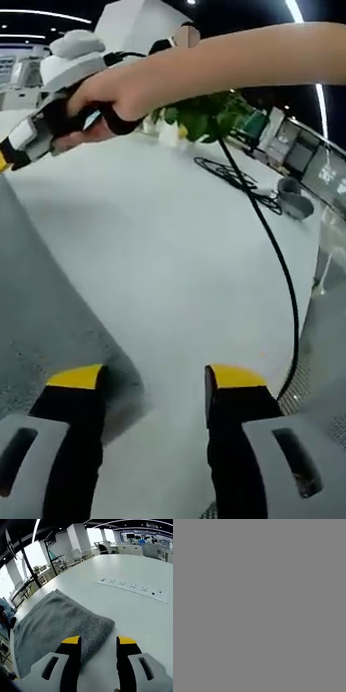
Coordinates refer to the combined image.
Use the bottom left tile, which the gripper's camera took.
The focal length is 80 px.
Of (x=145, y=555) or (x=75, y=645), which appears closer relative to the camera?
(x=75, y=645)

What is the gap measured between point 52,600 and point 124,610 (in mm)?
278

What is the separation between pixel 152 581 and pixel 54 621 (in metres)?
0.380

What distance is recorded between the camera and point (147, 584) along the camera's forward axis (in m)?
0.199

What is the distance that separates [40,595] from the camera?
1.371 feet

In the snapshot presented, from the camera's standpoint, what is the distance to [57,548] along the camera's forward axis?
3.260m

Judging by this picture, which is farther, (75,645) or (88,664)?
(88,664)

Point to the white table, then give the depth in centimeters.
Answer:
(158,616), 11.8 centimeters

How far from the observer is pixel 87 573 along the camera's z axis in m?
0.402

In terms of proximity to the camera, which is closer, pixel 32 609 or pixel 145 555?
pixel 32 609

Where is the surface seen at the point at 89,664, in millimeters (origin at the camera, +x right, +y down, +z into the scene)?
(1, 109, 110)

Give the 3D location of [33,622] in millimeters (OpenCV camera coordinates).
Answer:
(-223, 71, 254)

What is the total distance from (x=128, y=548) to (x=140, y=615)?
2.517 meters

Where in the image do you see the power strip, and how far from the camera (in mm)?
[131,587], 215 mm

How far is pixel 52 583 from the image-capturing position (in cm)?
50.5

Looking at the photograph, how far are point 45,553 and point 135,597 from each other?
15.828 ft

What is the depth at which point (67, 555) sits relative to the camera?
3.768 meters

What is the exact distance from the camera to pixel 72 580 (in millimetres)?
404

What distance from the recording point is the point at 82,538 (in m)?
2.932
